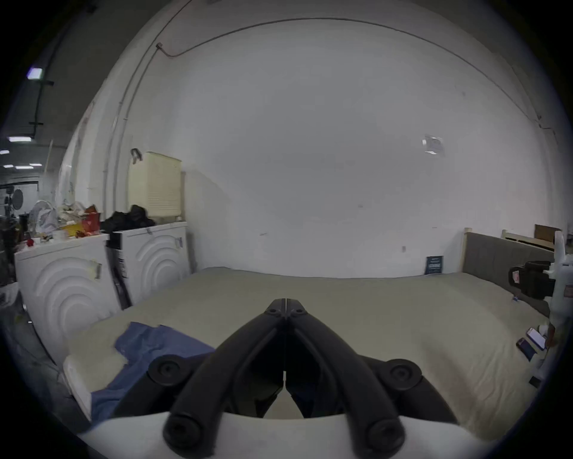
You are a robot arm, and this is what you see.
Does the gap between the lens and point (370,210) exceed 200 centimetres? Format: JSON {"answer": false}
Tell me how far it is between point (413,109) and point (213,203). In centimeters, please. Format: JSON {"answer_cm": 174.8}
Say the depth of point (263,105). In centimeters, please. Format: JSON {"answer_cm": 103.6}
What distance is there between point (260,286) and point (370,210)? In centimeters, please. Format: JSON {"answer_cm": 82.8}
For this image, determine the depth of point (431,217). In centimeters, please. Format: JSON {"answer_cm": 92.9}
